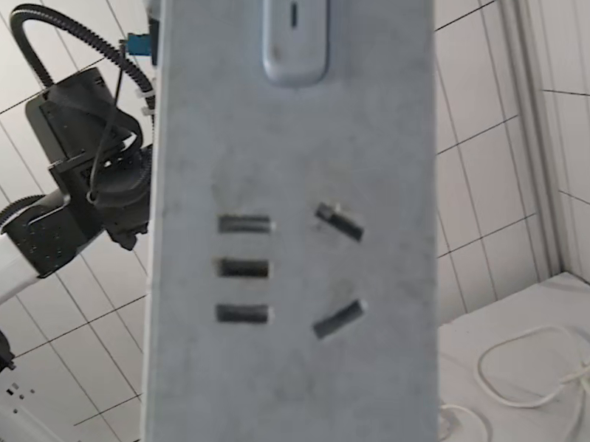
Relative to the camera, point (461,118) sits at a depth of 84.1 cm.
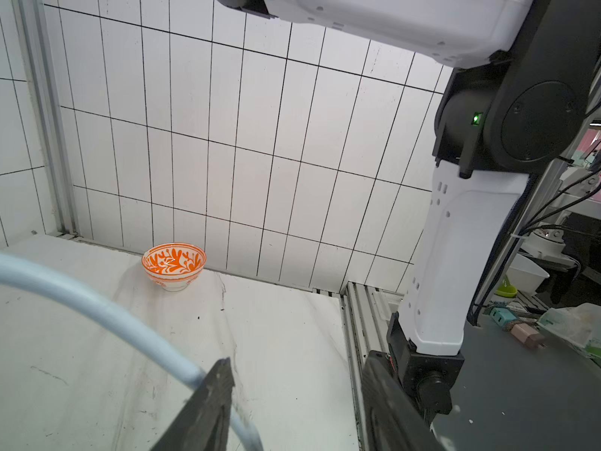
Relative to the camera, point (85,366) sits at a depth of 32.5 cm.
